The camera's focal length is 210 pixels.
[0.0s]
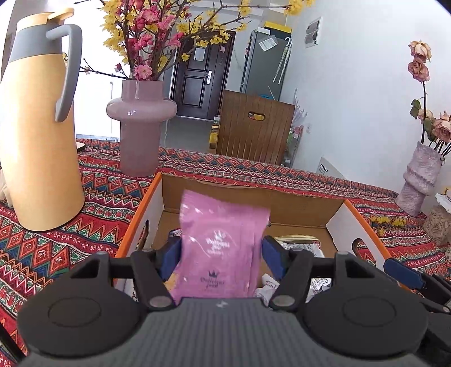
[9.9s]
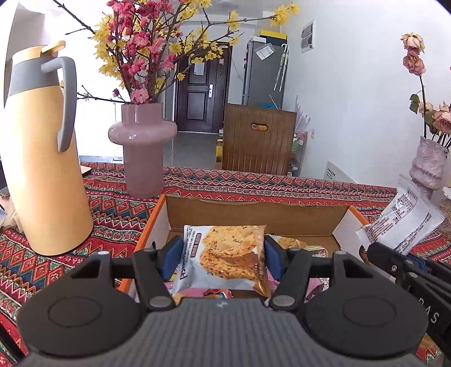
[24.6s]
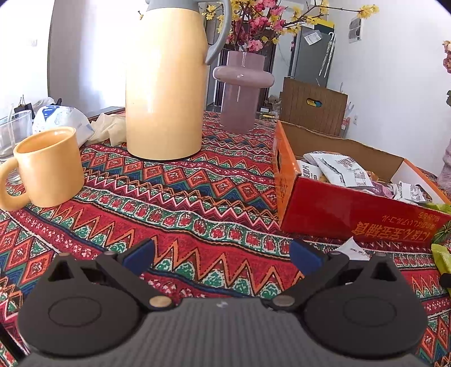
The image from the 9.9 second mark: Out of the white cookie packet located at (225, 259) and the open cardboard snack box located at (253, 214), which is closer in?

That would be the white cookie packet.

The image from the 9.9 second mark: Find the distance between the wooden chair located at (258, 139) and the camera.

Close to 109.8 cm.

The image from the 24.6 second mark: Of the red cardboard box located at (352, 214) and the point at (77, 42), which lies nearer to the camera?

The red cardboard box located at (352, 214) is closest.

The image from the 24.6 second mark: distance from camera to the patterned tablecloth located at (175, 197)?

Somewhere near 25.0 cm.

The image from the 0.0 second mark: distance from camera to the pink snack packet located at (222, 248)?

It's about 13.1 cm away.

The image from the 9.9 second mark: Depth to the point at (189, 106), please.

Looks like 442.3 cm.

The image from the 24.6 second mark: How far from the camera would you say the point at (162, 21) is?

The point at (162, 21) sits about 22.0 cm away.

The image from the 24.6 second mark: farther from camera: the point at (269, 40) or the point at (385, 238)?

The point at (269, 40) is farther.

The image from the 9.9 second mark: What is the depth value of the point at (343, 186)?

The depth is 59.4 cm.

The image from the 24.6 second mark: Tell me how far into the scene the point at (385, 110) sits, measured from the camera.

I'd say 111.4 cm.

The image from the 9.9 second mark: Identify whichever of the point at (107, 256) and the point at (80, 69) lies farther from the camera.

the point at (80, 69)

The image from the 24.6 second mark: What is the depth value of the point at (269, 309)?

5.7 cm or so.

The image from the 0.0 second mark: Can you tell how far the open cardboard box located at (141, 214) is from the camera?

Estimated at 21.5 cm.

